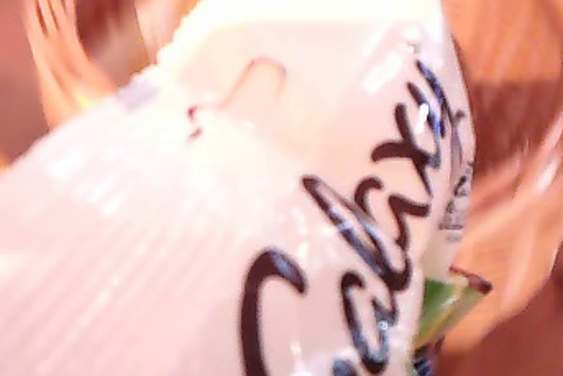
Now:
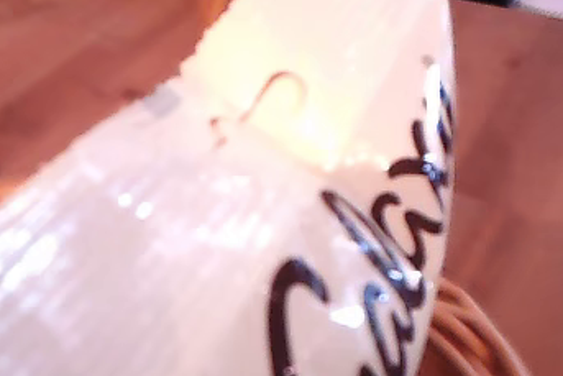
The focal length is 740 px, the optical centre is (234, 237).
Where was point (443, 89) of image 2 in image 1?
moved
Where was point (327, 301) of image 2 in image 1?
moved
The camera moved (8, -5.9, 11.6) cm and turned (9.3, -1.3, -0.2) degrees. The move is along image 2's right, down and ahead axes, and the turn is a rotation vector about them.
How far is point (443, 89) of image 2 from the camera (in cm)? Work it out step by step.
Same point in image 1: it moved, so can't triangulate
Depth by eye ~ 11.0 cm
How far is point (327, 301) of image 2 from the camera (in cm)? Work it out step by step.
Same point in image 1: it moved, so can't triangulate
Depth by eye ~ 8.3 cm
